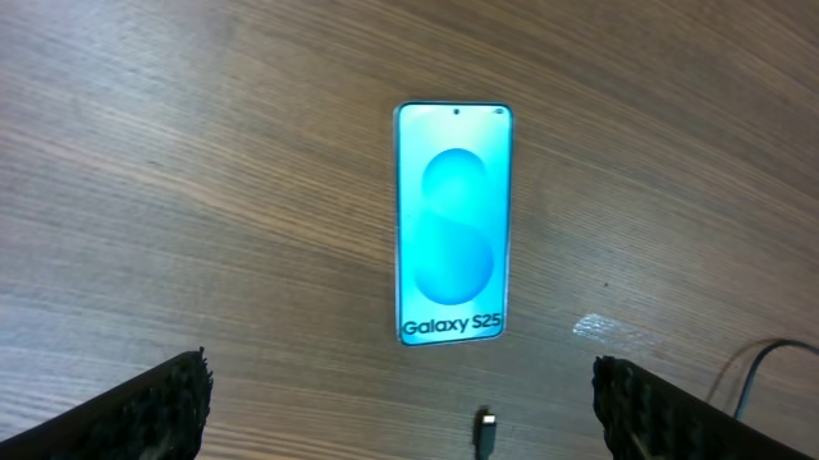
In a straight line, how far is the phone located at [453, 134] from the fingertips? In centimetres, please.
16.8 centimetres

